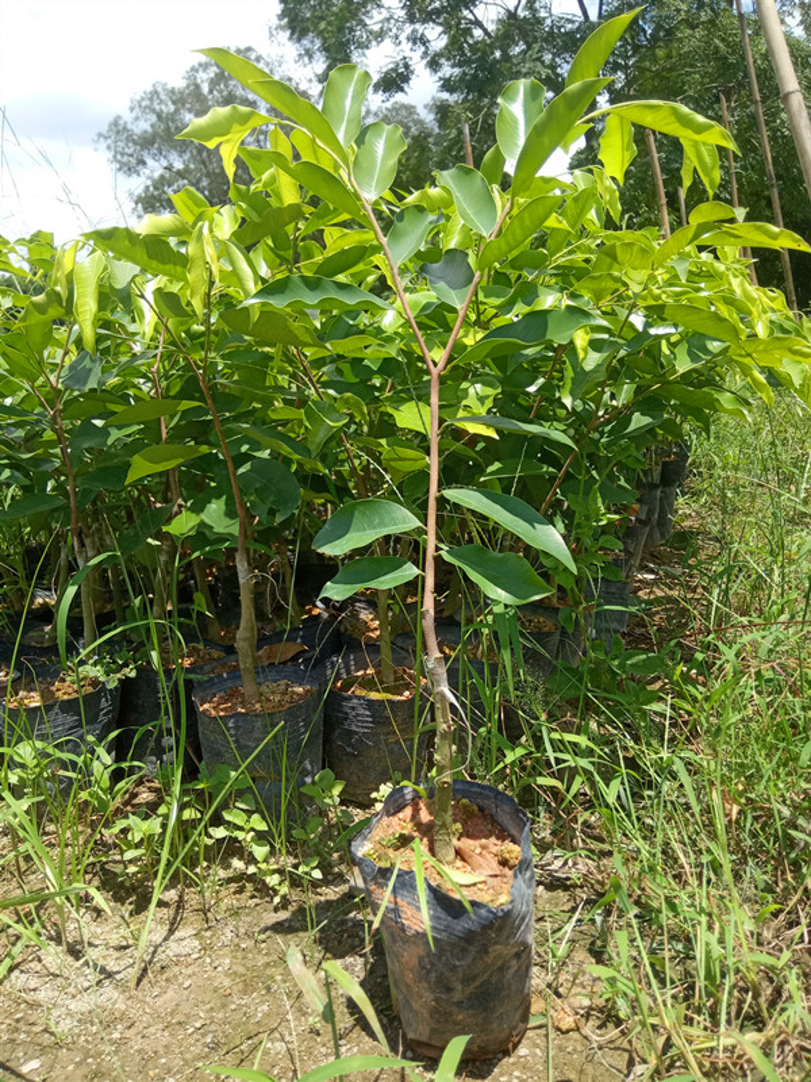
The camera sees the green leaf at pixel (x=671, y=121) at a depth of 1189 millimetres.
